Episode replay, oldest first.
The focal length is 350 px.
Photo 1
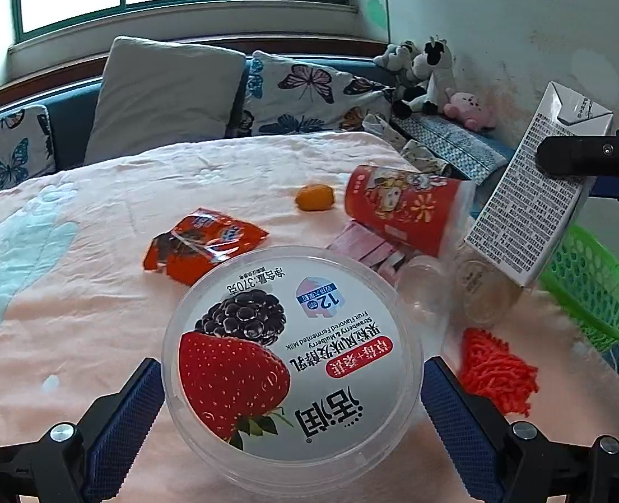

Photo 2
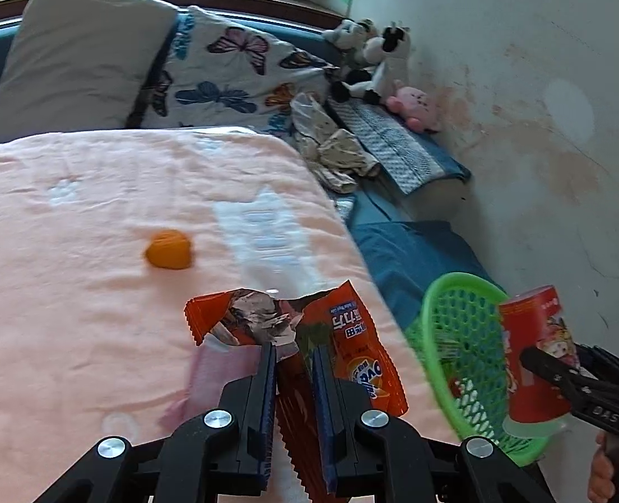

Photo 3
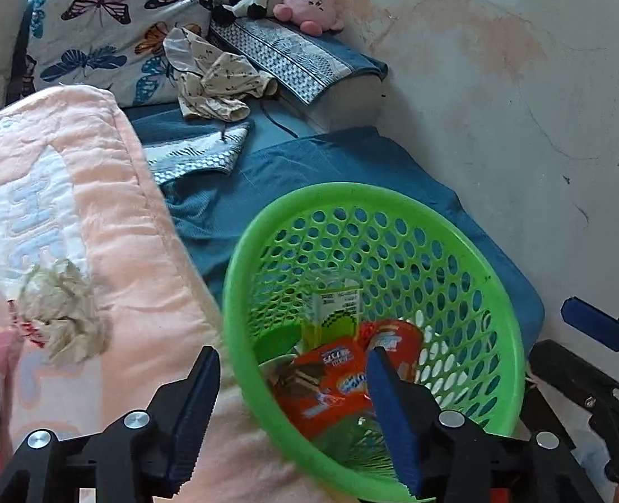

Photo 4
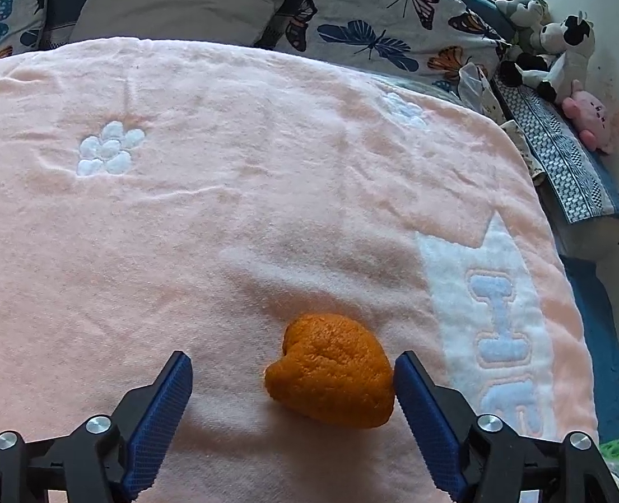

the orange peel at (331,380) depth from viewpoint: 114 mm
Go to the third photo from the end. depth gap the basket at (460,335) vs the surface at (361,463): 445 mm
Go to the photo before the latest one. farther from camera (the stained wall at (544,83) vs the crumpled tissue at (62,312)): The stained wall
